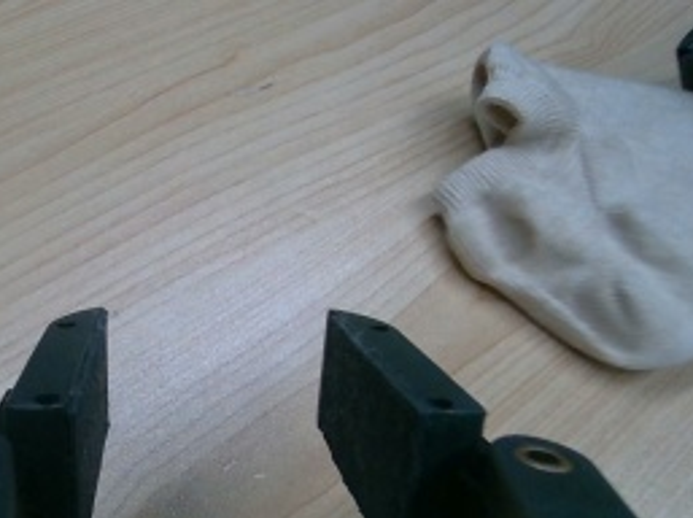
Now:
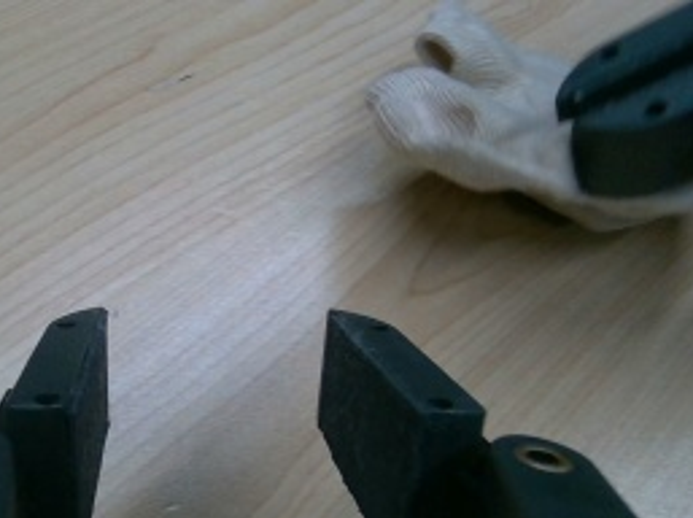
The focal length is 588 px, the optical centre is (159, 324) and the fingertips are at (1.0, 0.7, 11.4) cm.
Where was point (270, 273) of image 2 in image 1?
[349, 270]
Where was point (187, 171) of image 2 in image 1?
[270, 171]
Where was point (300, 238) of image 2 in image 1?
[376, 241]
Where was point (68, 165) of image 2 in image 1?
[157, 159]
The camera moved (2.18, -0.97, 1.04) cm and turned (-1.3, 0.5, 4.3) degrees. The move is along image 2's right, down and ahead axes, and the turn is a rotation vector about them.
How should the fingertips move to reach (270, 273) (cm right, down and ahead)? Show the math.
Match in image 1: (349, 270)
Lens distortion: small
Corrected for the turn = (349, 270) rotated by (1.3, -0.5, -4.3) degrees = (339, 243)
Parallax in x = 339 - 270 = 69 px
Pixels from centre = 339 - 159 = 180 px
Depth = (focal length × move right - pixels from centre × move ahead) / parallax = (588 × 2.18 - 180 × 1.04) / 69 = (1281.84 - 187.2) / 69 = 1094.64 / 69 = 15.9 cm
Right of the camera = (x - centre x) × depth / focal length = (270 - 159) × 15.9 / 588 = 3.0 cm
Down from the camera = (y - centre y) × depth / focal length = (273 - 324) × 15.9 / 588 = -1.4 cm
From the fingertips = (right, down, depth) - fingertips = (3.0, -1.4, 15.9) - (1.0, 0.7, 11.4) = (2.0, -2.1, 4.5) cm
If I closed now, would that point be between the fingertips? no
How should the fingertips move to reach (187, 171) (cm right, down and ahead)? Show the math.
Match in image 1: (270, 171)
Lens distortion: small
Corrected for the turn = (270, 171) rotated by (1.3, -0.5, -4.3) degrees = (253, 149)
Parallax in x = 253 - 187 = 66 px
Pixels from centre = 253 - 159 = 94 px
Depth = (focal length × move right - pixels from centre × move ahead) / parallax = (588 × 2.18 - 94 × 1.04) / 66 = (1281.84 - 97.76) / 66 = 1184.08 / 66 = 17.9 cm
Right of the camera = (x - centre x) × depth / focal length = (187 - 159) × 17.9 / 588 = 0.9 cm
Down from the camera = (y - centre y) × depth / focal length = (171 - 324) × 17.9 / 588 = -4.7 cm
From the fingertips = (right, down, depth) - fingertips = (0.9, -4.7, 17.9) - (1.0, 0.7, 11.4) = (-0.1, -5.4, 6.5) cm
If I closed now, would that point be between the fingertips? no
